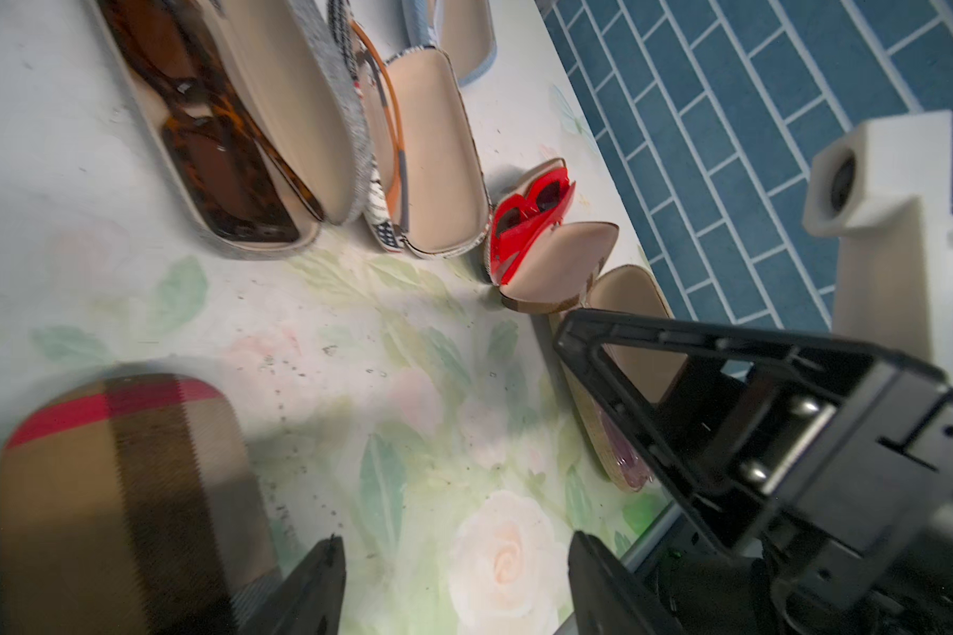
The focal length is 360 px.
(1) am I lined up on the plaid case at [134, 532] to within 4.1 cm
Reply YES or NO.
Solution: NO
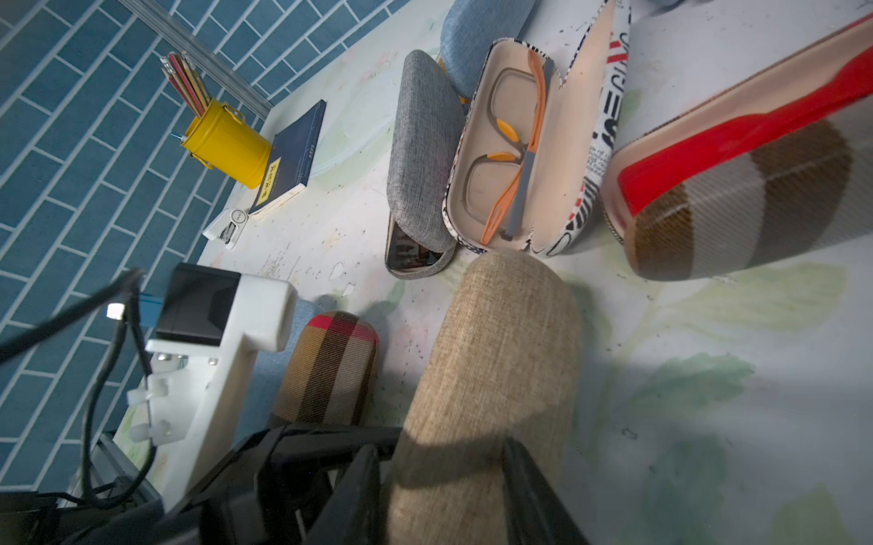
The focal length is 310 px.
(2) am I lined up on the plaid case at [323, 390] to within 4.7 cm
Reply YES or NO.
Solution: NO
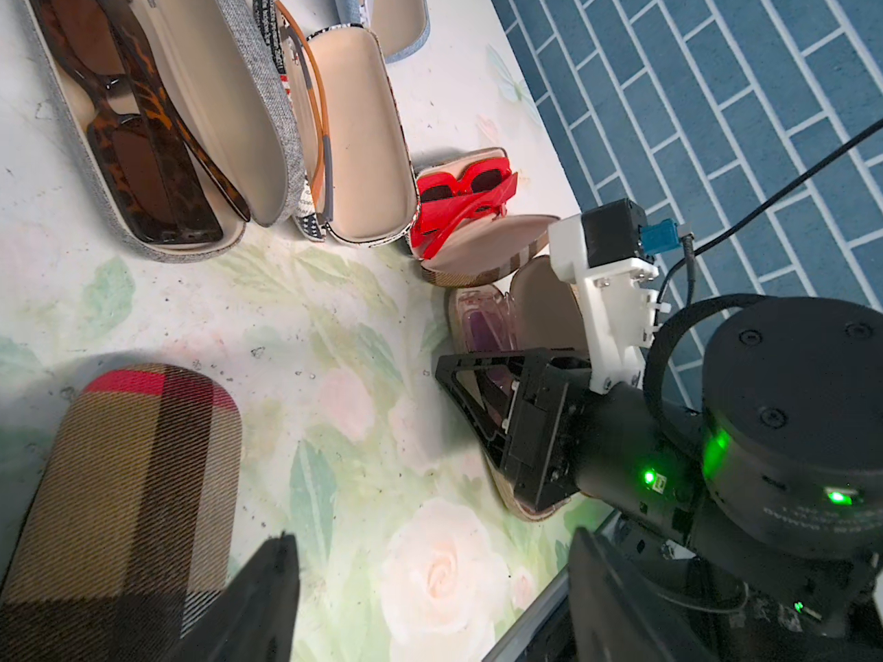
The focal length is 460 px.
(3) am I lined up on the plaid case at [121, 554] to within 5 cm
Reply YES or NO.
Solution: NO
